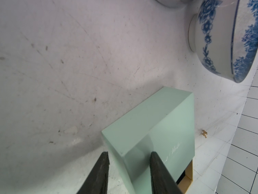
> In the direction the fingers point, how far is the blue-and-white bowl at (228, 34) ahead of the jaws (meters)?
0.043 m
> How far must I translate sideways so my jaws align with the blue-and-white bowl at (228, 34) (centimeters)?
right 8.8 cm
